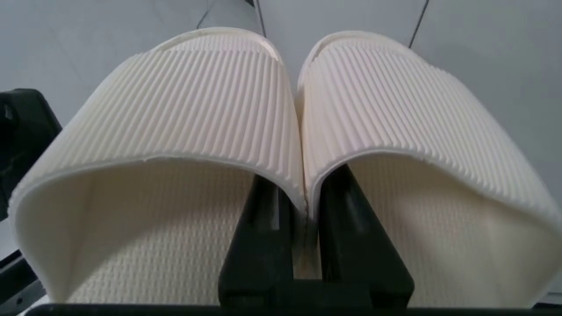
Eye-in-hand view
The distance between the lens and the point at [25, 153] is 38.6 cm.
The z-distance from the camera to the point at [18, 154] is 38.4 cm.
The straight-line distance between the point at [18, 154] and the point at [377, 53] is 47.1 cm.
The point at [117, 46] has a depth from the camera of 119.7 cm.
